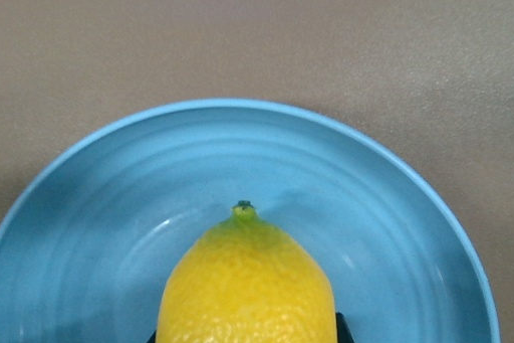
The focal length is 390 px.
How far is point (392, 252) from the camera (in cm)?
15.1
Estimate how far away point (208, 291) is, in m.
0.109
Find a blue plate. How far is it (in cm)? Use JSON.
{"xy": [77, 245], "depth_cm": 15.5}
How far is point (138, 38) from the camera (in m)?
0.159
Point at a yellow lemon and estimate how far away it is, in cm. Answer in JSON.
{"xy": [246, 326], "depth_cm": 10.3}
